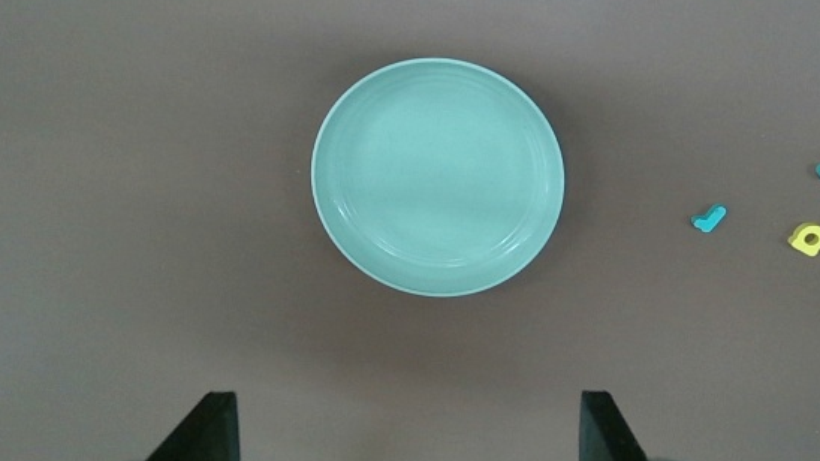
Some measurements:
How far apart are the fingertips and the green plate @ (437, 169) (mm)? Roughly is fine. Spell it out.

three hundred eleven millimetres

